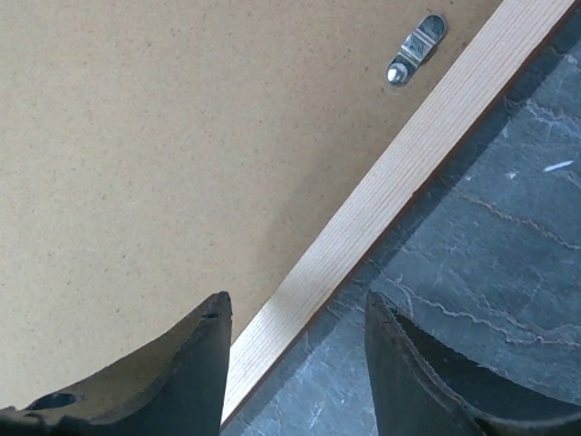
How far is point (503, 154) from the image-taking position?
0.520 feet

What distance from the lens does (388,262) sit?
173 millimetres

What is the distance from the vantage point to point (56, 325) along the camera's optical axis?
0.214 m

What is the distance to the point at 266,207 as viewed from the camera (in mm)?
177

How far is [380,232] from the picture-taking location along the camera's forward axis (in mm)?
160

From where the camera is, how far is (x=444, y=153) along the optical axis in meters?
0.151

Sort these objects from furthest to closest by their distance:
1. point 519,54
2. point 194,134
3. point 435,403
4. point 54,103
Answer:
1. point 54,103
2. point 194,134
3. point 519,54
4. point 435,403

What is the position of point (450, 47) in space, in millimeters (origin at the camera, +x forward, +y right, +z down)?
(153, 47, -50)

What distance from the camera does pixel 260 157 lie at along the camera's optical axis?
17.6 cm

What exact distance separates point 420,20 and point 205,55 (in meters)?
0.073

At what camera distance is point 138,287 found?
7.79 inches

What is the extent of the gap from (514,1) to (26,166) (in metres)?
0.187

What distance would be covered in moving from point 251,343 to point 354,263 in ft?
0.151

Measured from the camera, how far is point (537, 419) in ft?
0.198

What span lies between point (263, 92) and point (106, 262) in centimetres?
9.1

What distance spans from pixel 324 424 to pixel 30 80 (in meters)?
0.176

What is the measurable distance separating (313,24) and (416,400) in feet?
0.412

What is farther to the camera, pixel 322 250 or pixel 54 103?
pixel 54 103

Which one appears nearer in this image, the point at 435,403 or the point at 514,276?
the point at 435,403

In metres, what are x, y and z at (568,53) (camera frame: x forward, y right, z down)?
(0.151, 0.082, -0.048)

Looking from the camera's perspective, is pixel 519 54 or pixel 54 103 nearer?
pixel 519 54

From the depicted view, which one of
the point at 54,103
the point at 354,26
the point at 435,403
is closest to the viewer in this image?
the point at 435,403

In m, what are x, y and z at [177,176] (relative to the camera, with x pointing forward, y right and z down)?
(0.188, -0.041, -0.015)
